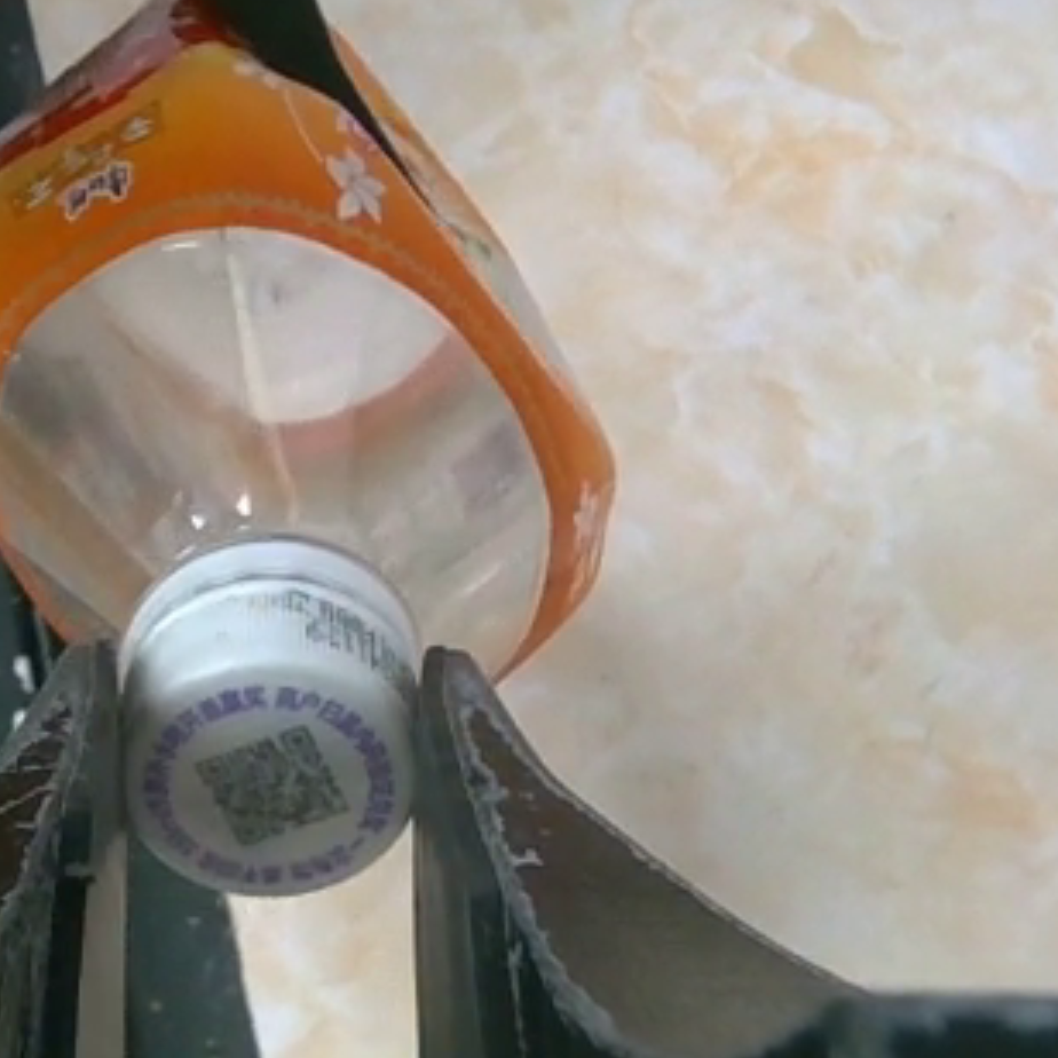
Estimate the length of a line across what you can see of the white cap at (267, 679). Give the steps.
True size ~ 3.4 cm
Edges: (267, 541), (267, 894)
Size in the image = 894 - 541 = 353 px
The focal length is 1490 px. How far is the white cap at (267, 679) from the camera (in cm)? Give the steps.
Distance from the camera = focal length * true size / size in the image = 1490 * 3.4 / 353 = 14.4 cm
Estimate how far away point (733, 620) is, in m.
0.370
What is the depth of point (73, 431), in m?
0.173
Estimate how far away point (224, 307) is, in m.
0.171
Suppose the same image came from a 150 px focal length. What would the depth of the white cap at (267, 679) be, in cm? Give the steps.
Distance from the camera = focal length * true size / size in the image = 150 * 3.4 / 353 = 1.4 cm
